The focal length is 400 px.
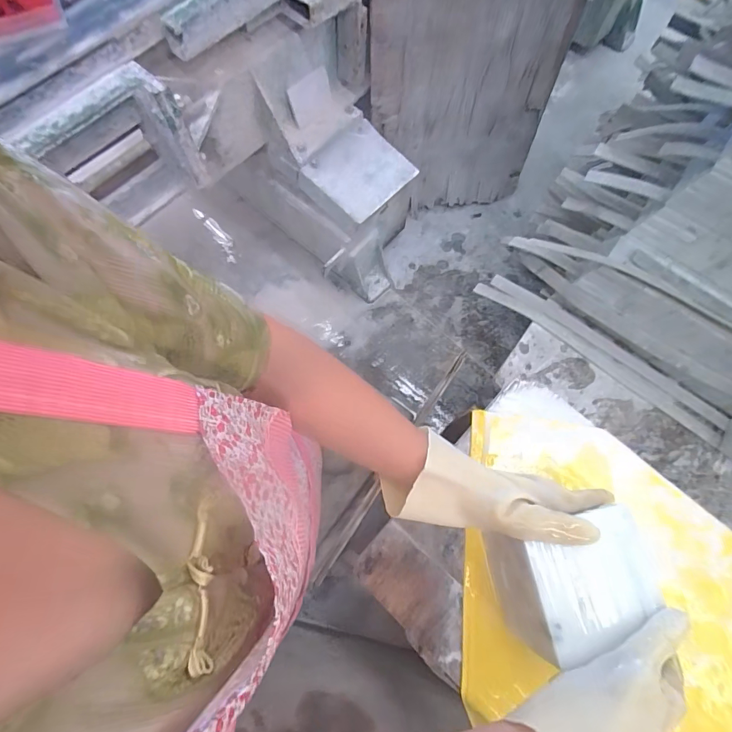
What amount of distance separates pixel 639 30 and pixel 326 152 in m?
1.946

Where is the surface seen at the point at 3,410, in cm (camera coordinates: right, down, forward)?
(-11.5, 1.4, 12.9)

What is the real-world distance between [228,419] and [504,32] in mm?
1347

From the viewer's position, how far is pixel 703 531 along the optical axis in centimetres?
43.6

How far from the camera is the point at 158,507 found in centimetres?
17.7

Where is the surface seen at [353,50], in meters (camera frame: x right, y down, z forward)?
(-0.033, -0.835, 1.071)

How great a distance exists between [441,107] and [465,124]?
0.118m

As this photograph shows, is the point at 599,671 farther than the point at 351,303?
No

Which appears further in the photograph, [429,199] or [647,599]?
[429,199]

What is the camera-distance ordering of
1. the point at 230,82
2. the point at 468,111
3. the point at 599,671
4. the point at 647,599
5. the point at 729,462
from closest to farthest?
the point at 599,671 → the point at 647,599 → the point at 230,82 → the point at 729,462 → the point at 468,111

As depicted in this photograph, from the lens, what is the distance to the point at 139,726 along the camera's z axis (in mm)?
143

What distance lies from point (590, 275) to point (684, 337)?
257mm

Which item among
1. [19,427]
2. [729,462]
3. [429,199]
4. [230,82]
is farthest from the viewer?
[429,199]

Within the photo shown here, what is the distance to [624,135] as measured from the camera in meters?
0.921

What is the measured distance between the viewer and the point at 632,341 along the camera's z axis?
1.046m

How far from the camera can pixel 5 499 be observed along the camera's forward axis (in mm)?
133

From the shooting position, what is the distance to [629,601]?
319 mm

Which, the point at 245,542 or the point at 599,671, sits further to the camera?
the point at 599,671

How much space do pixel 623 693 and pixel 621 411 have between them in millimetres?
922

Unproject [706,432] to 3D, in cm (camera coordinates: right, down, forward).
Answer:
(87.5, 17.0, 103.8)

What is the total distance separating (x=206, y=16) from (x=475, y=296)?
1.046m

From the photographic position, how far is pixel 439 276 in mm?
1457

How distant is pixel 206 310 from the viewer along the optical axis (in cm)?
22.8
